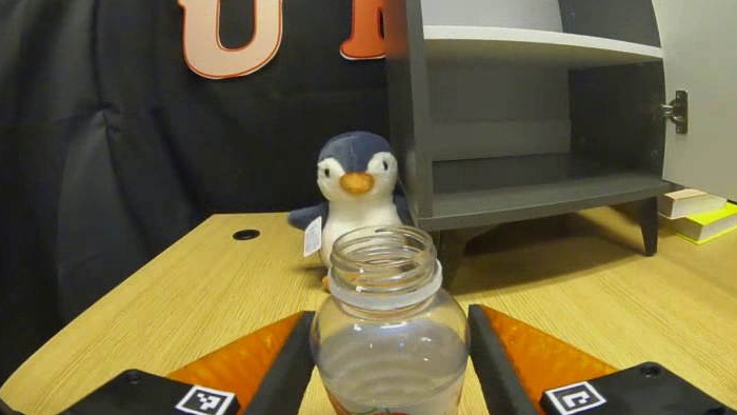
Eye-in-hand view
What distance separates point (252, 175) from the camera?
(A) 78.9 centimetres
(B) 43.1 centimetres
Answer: (A) 78.9 centimetres
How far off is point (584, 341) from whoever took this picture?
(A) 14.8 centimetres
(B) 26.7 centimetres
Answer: (B) 26.7 centimetres
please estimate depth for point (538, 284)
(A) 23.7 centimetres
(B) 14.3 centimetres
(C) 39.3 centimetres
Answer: (C) 39.3 centimetres
